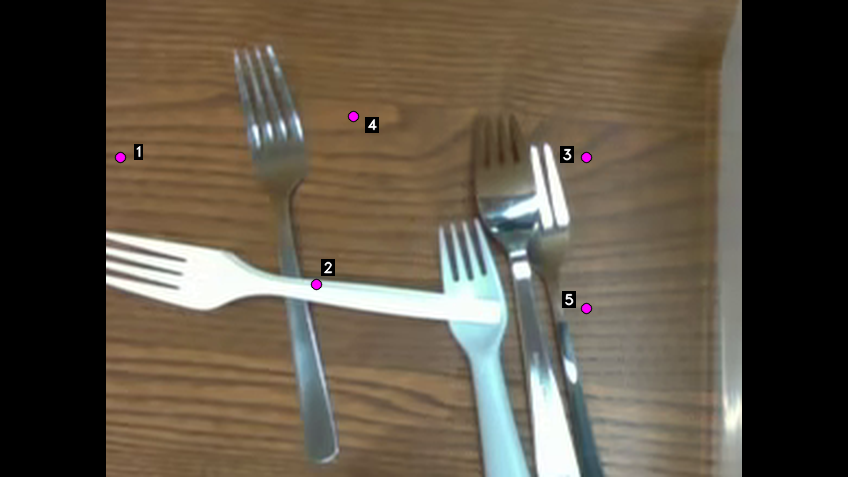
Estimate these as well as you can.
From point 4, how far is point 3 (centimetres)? 11.0cm
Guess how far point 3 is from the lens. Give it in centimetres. 31.9cm
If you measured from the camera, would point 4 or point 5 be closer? point 5
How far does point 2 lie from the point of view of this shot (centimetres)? 31.6cm
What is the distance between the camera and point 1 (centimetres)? 35.7cm
